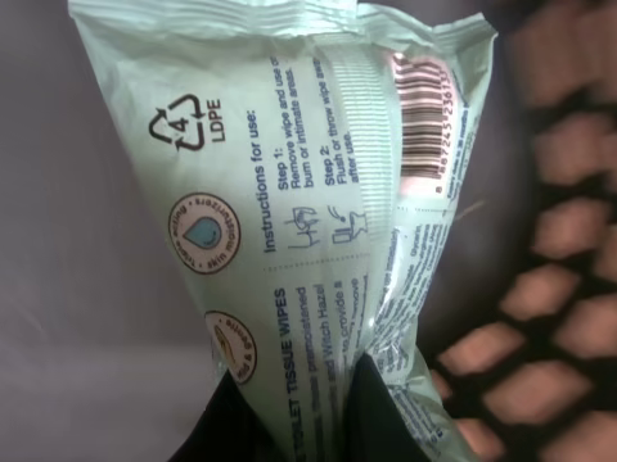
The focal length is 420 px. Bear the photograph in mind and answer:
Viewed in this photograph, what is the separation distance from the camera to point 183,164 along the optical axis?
72 millimetres

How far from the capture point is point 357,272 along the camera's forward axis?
0.077 meters

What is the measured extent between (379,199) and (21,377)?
133 mm

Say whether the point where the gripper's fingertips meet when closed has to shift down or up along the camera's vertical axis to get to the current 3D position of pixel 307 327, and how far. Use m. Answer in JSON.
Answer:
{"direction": "up", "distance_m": 0.017}

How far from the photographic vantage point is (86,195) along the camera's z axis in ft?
0.413

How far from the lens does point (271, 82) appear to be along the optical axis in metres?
0.078

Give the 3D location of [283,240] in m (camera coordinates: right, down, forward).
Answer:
(-0.004, 0.002, 0.072)

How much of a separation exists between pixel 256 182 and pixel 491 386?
0.380ft

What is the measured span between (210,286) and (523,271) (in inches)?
5.15

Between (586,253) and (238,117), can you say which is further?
(586,253)

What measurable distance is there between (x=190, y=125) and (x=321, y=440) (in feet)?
0.184

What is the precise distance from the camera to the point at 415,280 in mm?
93

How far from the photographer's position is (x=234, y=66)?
0.263 ft

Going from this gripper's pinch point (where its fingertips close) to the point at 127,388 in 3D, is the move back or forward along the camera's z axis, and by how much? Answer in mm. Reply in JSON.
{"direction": "forward", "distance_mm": 50}

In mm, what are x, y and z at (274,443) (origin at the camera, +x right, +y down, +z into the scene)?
(-6, 36, 71)

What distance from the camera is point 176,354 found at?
0.482ft

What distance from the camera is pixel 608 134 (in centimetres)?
12.1

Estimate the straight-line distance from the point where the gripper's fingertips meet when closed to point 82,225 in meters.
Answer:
0.081

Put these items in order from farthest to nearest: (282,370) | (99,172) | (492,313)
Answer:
(492,313), (99,172), (282,370)

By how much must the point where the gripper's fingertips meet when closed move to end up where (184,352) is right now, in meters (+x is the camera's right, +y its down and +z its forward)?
(-0.039, 0.009, 0.053)

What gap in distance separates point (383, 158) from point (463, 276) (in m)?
0.104

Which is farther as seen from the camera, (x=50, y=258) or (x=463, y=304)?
(x=463, y=304)

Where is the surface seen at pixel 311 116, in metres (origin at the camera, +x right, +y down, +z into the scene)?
(0.001, -0.021, 0.077)

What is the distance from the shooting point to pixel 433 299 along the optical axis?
6.69 inches

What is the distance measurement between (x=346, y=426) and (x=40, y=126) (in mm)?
116

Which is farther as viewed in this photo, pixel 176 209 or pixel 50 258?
pixel 50 258

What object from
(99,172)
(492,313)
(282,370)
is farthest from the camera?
(492,313)
